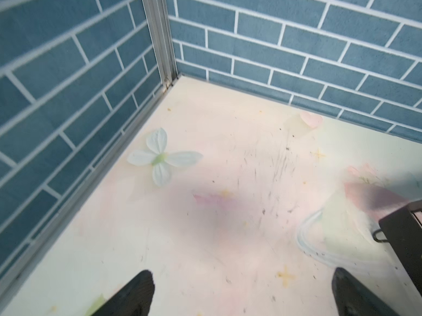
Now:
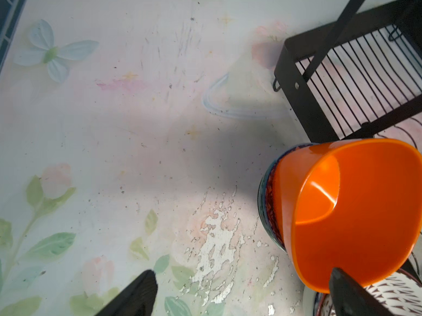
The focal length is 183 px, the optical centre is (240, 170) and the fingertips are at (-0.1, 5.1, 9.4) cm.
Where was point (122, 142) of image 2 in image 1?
[205, 270]
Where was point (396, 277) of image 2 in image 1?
out of view
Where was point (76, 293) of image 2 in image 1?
out of view
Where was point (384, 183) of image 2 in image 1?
out of view
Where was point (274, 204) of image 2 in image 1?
out of view
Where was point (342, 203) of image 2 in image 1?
out of view
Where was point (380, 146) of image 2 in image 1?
out of view
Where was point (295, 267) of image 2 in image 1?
out of view
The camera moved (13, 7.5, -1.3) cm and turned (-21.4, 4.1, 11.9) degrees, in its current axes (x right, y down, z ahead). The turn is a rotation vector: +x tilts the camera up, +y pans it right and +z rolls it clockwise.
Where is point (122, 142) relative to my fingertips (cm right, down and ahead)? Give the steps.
In image 1: (205, 270)
Lens distortion: small
Without the rotation = (205, 270) rotated by (21.4, -4.1, -11.9) degrees = (209, 200)
Shift in x = 209 - 122 = 87 px
Pixels from centre = 209 - 240 = -31 px
Depth = (focal length * move right - pixels from centre * move ahead) / shift = (183 * 13 - (-31) * (-1.3)) / 87 = (2379 - 40.3) / 87 = 2338.7 / 87 = 26.9 cm
Right of the camera = (x - centre x) * depth / focal length = (122 - 240) * 26.9 / 183 = -17.3 cm
Down from the camera = (y - centre y) * depth / focal length = (142 - 170) * 26.9 / 183 = -4.1 cm
From the fingertips = (right, down, depth) - fingertips = (-17.3, -4.1, 26.9) - (-0.1, 5.1, 9.4) = (-17.2, -9.2, 17.5) cm
Between the fingers? no
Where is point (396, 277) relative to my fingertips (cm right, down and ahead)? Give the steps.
In image 1: out of view, so can't triangulate
Estimated depth: about 17.6 cm
Right of the camera: about 15.0 cm
Down from the camera: about 9.5 cm
From the fingertips = (right, down, depth) - fingertips = (15.0, 9.5, 17.6) - (-0.1, 5.1, 9.4) = (15.1, 4.4, 8.2) cm
Between the fingers? no
